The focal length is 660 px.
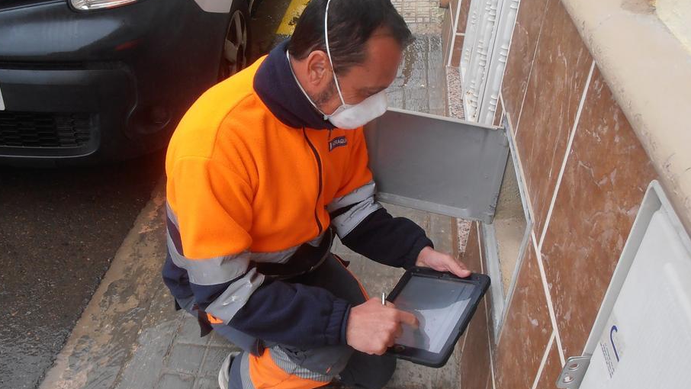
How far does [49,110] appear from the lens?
2512mm

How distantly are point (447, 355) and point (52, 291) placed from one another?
171 cm

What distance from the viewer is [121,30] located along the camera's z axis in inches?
97.5

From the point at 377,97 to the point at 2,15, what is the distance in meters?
1.59

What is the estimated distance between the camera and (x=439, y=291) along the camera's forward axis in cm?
189

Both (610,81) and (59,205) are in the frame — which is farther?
(59,205)

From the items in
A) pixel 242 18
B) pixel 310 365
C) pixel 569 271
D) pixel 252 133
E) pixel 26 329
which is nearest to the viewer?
pixel 569 271

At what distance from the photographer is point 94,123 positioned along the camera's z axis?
8.58ft

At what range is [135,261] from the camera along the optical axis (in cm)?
279

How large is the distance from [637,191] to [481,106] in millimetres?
1529

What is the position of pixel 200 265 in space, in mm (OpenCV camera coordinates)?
(-364, 180, 1635)

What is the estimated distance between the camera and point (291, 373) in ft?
6.37

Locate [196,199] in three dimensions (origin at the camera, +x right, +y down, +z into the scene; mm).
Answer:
(-360, 12, 1562)

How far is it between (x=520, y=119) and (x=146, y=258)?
5.83 ft

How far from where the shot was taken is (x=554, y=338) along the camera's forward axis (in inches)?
48.9

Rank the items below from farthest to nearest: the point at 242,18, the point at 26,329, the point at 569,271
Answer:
the point at 242,18
the point at 26,329
the point at 569,271

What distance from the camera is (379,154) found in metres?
2.04

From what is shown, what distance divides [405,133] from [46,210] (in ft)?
6.38

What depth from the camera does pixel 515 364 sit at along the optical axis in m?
1.50

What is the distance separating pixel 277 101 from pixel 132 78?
45.8 inches

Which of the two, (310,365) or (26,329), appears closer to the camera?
(310,365)

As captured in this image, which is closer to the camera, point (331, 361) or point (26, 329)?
point (331, 361)

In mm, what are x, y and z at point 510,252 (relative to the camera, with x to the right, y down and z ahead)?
(466, 163, 1899)
